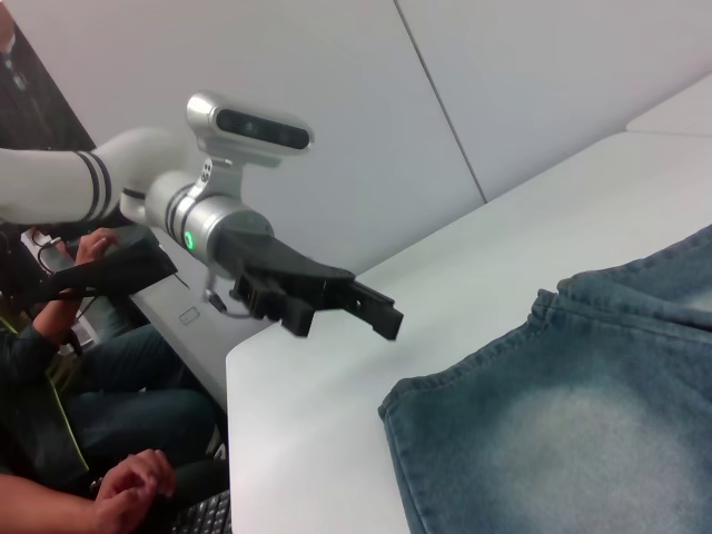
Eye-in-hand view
Query: Please tell me the depth of pixel (493, 413) as seen from the camera. Use cm.
Result: Approx. 47.2 centimeters.
Query: I need to know which is nearer the camera, pixel (663, 305) or pixel (504, 196).
Result: Pixel (663, 305).
Query: From where this photo was taken, how far away is pixel (280, 418) (cm)?
Result: Approx. 62.8 centimeters.
